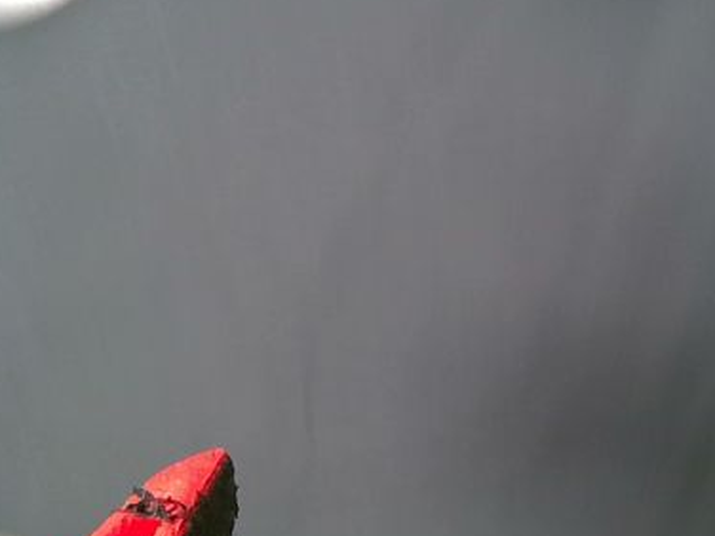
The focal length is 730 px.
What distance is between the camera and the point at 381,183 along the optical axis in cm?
25.7

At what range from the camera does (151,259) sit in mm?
278

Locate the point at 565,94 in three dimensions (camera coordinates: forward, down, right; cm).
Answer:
(23.7, -5.8, 6.9)

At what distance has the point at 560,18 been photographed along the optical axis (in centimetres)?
23.3

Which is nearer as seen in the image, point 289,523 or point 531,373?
point 531,373

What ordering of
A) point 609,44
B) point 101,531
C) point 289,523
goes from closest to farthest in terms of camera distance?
1. point 101,531
2. point 609,44
3. point 289,523

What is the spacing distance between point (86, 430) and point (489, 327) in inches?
6.35

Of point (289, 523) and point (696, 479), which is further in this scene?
point (289, 523)

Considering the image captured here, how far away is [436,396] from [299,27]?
137 mm

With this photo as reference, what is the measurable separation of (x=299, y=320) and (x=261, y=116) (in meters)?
0.073

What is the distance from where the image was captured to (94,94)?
266 mm

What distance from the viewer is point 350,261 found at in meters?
0.265

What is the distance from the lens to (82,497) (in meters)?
0.302

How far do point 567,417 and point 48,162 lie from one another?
0.207 m

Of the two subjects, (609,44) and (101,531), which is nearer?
(101,531)

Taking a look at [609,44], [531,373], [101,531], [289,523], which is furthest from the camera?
[289,523]

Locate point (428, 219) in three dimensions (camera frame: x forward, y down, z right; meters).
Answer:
(0.256, -0.017, 0.026)

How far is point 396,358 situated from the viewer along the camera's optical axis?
26.7 centimetres

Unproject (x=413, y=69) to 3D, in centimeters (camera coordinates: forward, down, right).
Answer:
(24.6, -6.7, 1.9)

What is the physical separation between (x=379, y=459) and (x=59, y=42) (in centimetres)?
18.4

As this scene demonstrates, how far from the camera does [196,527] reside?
0.084 m

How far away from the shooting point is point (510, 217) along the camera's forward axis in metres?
0.249

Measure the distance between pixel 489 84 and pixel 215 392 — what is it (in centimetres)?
15.1
